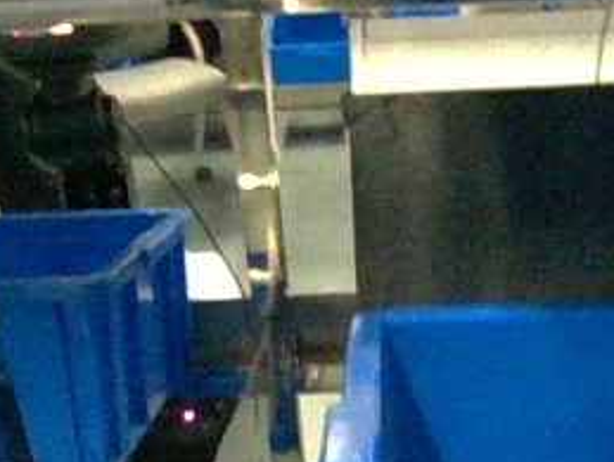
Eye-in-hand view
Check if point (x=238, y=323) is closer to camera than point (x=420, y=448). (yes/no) no
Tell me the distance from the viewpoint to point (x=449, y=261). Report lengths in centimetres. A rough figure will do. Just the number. 50
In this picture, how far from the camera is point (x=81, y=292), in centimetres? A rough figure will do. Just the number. 71
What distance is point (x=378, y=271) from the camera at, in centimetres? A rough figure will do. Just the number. 50
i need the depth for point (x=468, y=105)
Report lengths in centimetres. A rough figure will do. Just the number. 48
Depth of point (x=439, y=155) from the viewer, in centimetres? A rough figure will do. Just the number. 49
